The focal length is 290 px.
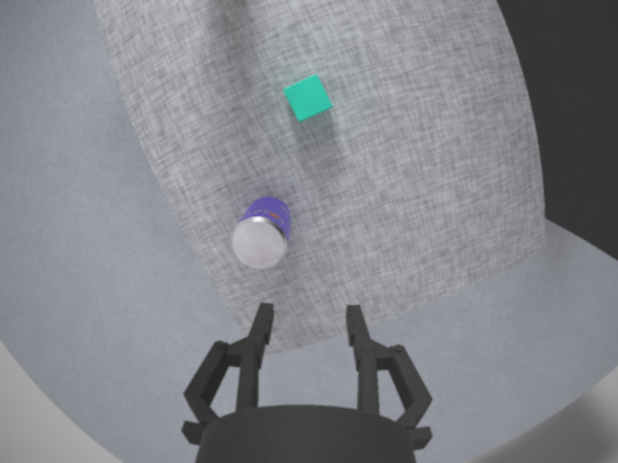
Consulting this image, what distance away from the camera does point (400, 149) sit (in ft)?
1.37

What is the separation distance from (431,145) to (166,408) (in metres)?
2.82

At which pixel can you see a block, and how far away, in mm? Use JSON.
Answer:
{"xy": [307, 97], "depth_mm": 347}

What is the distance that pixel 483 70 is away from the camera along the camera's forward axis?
365 mm

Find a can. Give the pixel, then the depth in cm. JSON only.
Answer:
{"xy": [263, 233], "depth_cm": 35.1}

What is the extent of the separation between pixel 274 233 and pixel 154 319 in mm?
1723

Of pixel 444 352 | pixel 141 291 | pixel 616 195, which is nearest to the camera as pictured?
pixel 616 195

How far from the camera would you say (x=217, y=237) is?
472 millimetres

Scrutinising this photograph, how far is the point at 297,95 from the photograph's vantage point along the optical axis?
346 mm

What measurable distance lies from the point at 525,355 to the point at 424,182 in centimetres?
250.5

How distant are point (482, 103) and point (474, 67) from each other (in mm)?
64

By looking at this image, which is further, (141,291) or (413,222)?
(141,291)

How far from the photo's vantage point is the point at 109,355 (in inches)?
71.36

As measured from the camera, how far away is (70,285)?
1.57 meters

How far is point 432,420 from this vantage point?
2.11 meters

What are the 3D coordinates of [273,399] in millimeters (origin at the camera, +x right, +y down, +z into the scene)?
(-268, 1283, 1916)

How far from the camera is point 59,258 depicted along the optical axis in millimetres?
1489

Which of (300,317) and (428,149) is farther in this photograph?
(300,317)

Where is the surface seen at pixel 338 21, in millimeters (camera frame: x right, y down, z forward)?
(44, -313, 347)
